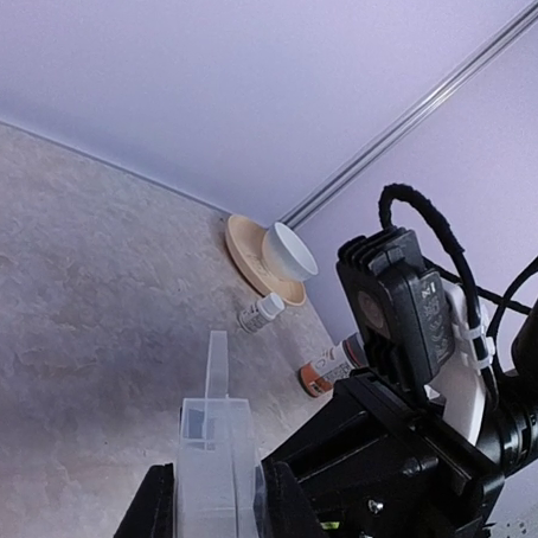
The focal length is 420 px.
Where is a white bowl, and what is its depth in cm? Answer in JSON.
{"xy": [288, 258], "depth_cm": 70.7}
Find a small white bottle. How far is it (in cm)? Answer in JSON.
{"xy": [262, 312], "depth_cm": 55.8}
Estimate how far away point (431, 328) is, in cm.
12.6
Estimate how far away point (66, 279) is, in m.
0.386
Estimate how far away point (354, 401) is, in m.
0.179
